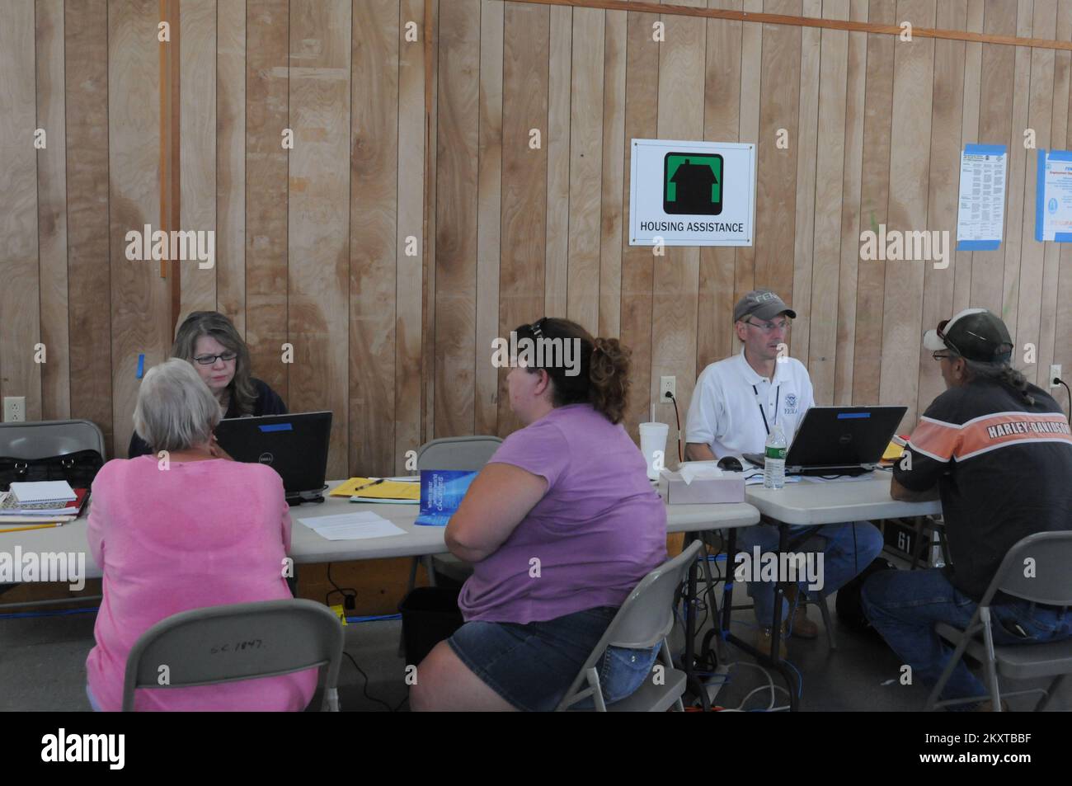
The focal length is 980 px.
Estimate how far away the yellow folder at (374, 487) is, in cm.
336.7
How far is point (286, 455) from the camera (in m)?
3.031
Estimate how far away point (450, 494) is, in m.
3.053
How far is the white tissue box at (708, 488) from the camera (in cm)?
322.1
